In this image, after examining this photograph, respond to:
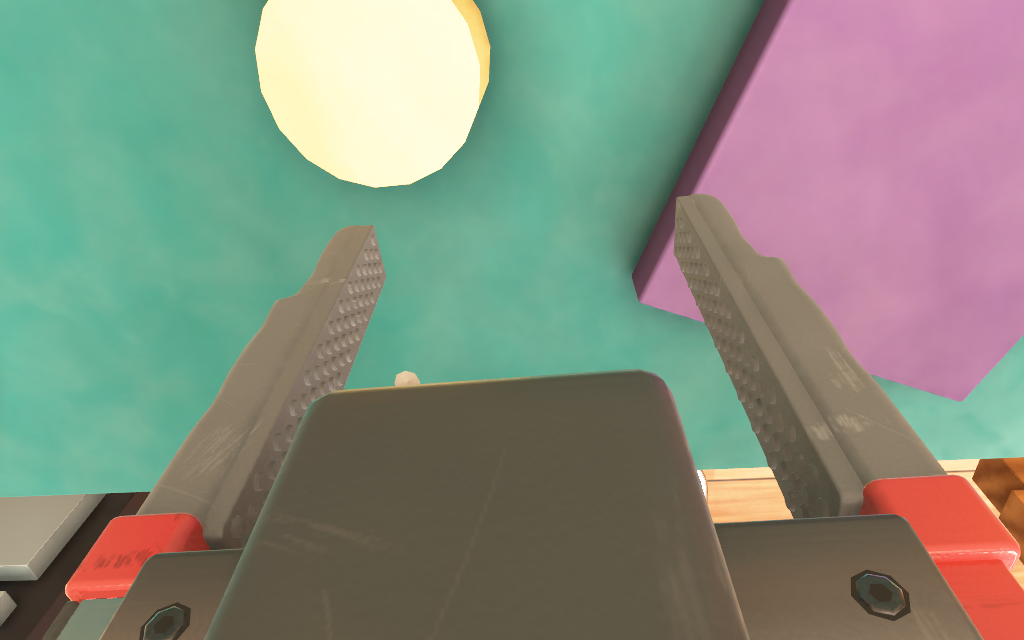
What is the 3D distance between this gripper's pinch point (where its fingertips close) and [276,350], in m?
0.076

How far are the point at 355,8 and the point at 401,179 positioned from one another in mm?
52

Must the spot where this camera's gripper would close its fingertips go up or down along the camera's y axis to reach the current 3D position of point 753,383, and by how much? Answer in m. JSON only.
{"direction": "down", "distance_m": 0.034}

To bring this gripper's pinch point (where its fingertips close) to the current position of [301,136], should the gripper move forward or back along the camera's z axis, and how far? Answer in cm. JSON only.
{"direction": "forward", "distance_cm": 3.0}

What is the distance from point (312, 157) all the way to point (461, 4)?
0.068 meters

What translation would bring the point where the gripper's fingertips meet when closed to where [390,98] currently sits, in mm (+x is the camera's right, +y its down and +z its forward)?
(-41, -46, 20)

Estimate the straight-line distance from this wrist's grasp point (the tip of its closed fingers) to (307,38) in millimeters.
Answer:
89

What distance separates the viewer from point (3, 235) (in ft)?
0.910

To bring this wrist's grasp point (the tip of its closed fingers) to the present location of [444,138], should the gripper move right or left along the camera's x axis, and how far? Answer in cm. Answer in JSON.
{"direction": "left", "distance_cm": 2.5}

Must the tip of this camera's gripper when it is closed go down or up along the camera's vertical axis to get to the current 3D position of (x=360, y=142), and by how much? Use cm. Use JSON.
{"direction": "up", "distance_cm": 3.4}

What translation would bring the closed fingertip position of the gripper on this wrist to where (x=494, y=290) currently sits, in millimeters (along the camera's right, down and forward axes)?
(-12, 9, 116)

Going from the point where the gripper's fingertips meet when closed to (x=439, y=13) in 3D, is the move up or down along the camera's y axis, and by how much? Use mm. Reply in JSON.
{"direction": "up", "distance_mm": 67}

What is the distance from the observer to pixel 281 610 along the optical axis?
35mm

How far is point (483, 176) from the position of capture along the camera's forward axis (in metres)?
0.255

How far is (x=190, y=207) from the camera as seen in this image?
26.7cm

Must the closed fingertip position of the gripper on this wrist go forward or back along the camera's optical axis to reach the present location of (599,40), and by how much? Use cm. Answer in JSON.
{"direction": "forward", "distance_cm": 5.9}

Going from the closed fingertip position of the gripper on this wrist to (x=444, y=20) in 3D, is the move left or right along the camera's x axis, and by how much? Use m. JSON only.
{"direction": "left", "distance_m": 0.023}

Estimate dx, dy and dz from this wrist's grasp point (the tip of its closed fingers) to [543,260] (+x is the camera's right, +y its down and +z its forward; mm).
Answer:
(11, -4, 107)

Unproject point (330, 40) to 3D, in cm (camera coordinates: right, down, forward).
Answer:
(-5.3, -8.2, 17.9)

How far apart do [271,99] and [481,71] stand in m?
0.067
